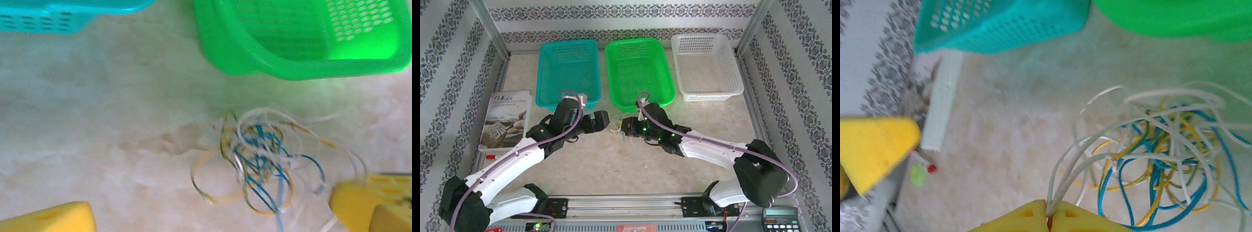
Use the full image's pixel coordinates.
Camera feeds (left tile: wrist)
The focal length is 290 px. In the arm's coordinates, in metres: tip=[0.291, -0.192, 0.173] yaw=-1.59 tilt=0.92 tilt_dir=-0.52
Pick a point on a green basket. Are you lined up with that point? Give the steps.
Green basket: at (294, 7)
Where the gripper would land if lowered vertically: (121, 209)
Gap right in the picture: about 0.182 m
Gap up in the picture: about 0.251 m
Picture right, in the arm's axes = (cos(yaw), sin(yaw)) = (cos(-1.59), sin(-1.59)) = (-0.019, -1.000)
Picture up, in the arm's axes = (-sin(yaw), cos(yaw)) = (1.000, -0.019)
Move = gap right * picture right + gap up * picture up = 0.182 * (-0.019, -1.000) + 0.251 * (1.000, -0.019) = (0.248, -0.187) m
Target = tip + move = (0.291, -0.192) + (0.248, -0.187) = (0.539, -0.379) m
Distance to move = sqrt(0.248^2 + (-0.187)^2) = 0.311 m
Lined up (within 0.02 m)? 0.311 >= 0.02, so no
